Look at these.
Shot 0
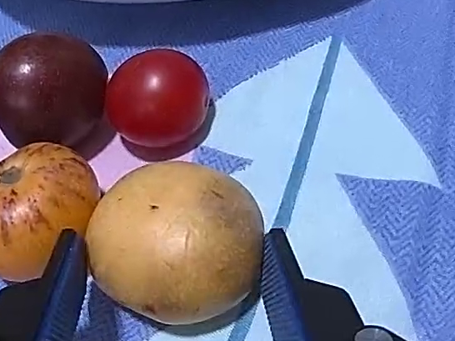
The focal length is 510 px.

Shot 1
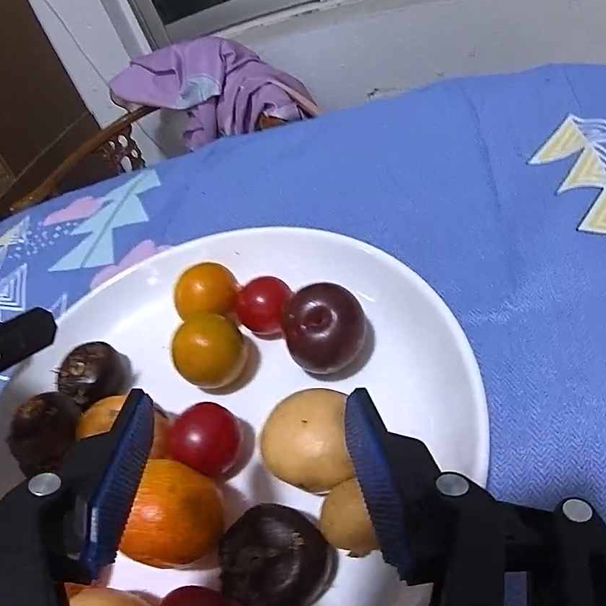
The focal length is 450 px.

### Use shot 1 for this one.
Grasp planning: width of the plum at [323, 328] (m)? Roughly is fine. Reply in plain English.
It's about 0.04 meters across.

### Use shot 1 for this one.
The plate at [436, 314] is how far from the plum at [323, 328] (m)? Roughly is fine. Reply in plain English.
~0.05 meters

